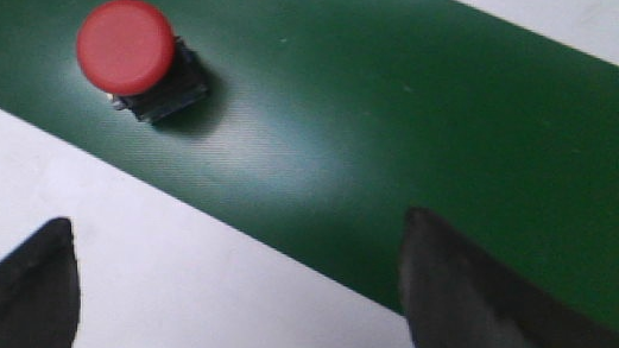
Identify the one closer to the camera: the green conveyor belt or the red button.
Looks like the red button.

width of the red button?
Best guess: 3.5 centimeters.

